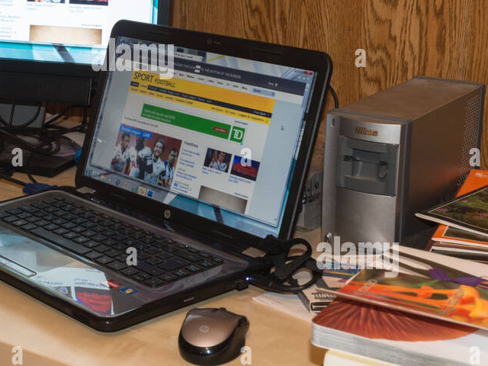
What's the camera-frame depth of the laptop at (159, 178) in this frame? ~1.50 m.
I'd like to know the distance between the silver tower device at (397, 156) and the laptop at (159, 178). ~0.28 m.
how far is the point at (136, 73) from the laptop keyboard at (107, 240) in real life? ~0.23 m.
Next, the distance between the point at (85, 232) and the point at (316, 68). ~0.32 m.
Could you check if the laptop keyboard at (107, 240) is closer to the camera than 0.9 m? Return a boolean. False
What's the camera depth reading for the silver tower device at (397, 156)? ~1.39 m.
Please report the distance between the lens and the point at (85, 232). ~1.45 m.
